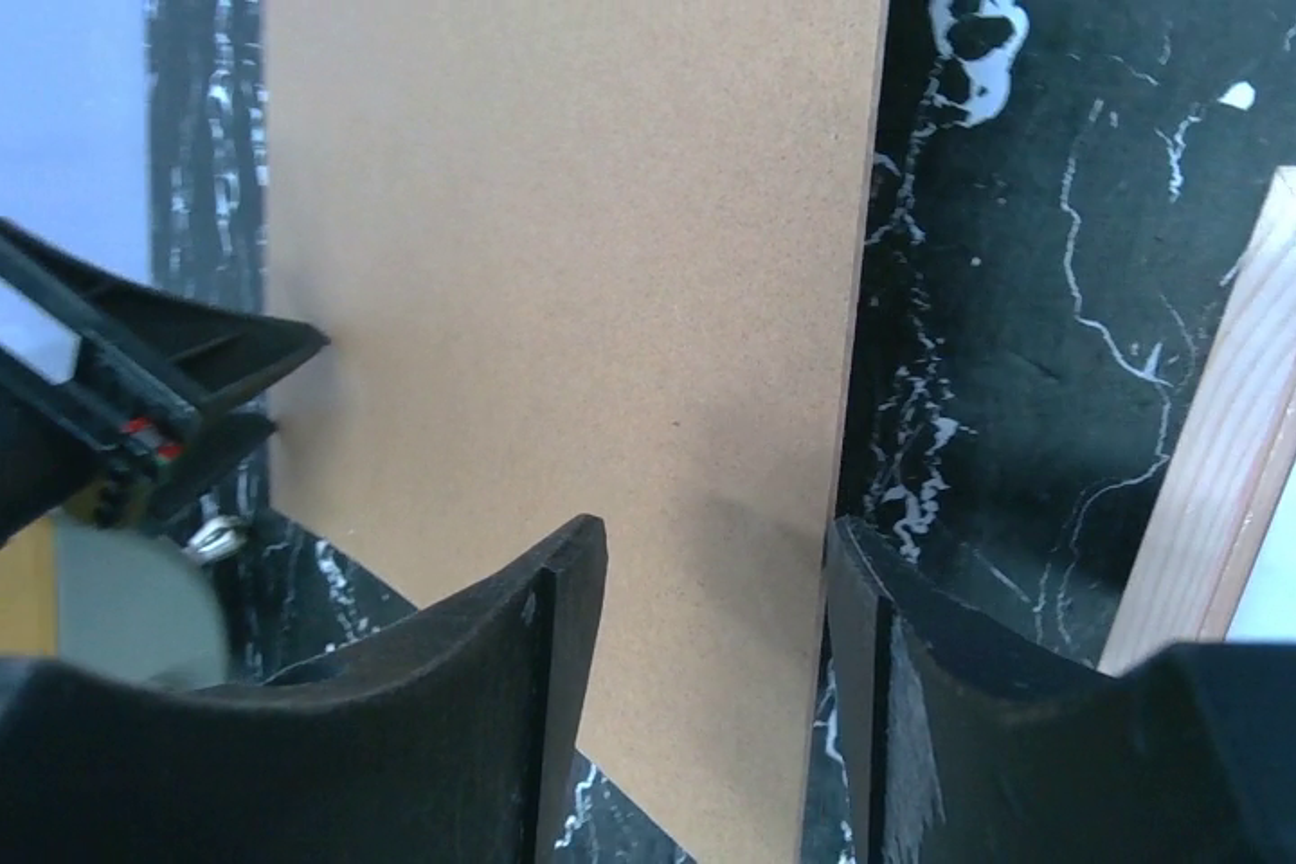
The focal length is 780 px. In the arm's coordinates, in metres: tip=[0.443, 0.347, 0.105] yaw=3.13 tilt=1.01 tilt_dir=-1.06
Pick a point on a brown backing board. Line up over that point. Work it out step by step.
Brown backing board: at (571, 175)
Going straight down, the gripper lands at: (904, 491)
Gap right in the picture ≈ -0.100 m
Gap up in the picture ≈ 0.096 m
Picture right, in the arm's axes = (cos(yaw), sin(yaw)) = (cos(3.13), sin(3.13)) = (-1.000, 0.012)
Picture up, in the arm's axes = (-sin(yaw), cos(yaw)) = (-0.012, -1.000)
Move = gap right × picture right + gap up × picture up = -0.100 × (-1.000, 0.012) + 0.096 × (-0.012, -1.000) = (0.099, -0.097) m
Target = tip + move = (0.443, 0.347) + (0.099, -0.097) = (0.542, 0.250) m
Distance to move = √(0.099² + (-0.097)²) = 0.139 m
Lined up already (within 0.02 m)? 0.139 ≥ 0.02, so no
